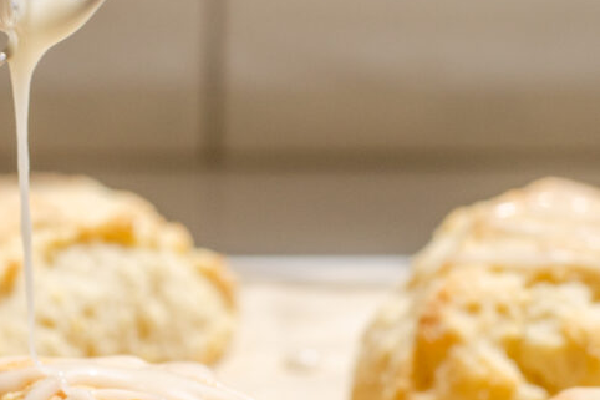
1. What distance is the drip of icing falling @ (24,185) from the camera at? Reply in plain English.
Depth: 397 mm.
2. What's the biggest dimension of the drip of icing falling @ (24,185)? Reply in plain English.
Somewhere around 50 mm.
